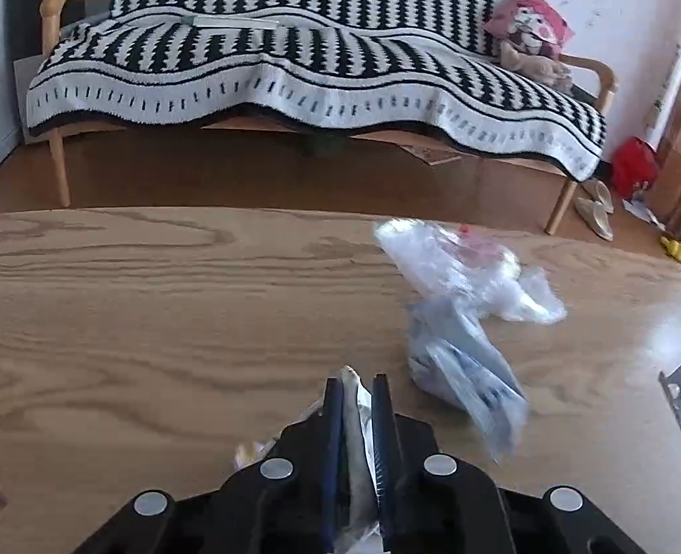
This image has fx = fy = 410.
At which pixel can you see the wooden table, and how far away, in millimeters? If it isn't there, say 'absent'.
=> (87, 336), 234 mm
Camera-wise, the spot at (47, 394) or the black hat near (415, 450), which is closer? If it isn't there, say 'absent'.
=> absent
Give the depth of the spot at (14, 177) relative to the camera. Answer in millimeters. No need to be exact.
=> roughly 1072 mm
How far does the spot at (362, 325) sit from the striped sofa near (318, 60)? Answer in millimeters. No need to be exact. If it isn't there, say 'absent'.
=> roughly 766 mm
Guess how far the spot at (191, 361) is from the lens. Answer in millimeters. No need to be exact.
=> roughly 238 mm
